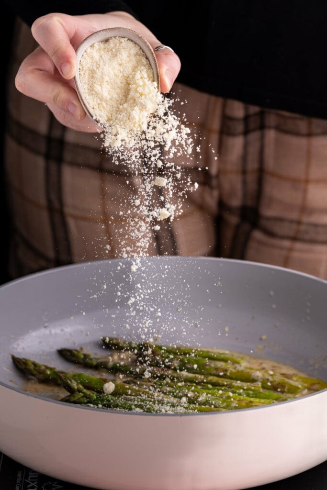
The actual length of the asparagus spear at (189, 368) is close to 6.9 inches.
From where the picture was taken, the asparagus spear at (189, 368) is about 24.8 inches away.
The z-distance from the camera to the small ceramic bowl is 24.1 inches.
